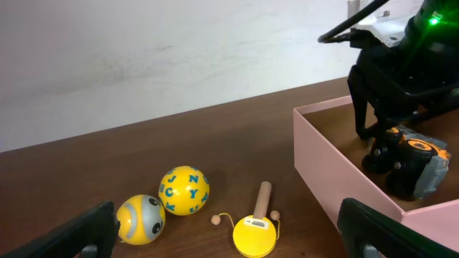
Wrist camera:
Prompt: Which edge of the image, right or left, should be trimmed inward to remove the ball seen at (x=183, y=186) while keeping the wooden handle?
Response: left

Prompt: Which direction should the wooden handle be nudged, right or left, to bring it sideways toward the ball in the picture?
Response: left

